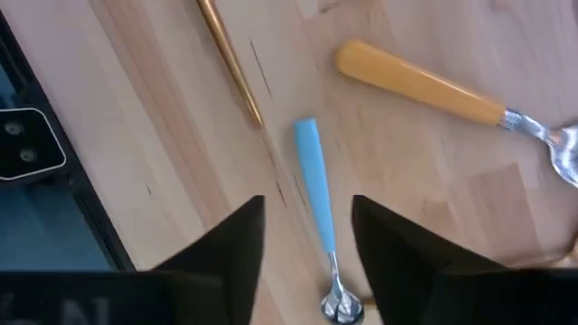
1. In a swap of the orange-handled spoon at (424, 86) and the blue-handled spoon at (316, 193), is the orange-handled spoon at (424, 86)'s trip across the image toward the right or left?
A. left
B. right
A
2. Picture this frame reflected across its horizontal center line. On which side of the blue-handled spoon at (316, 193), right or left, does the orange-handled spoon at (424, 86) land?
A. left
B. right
B
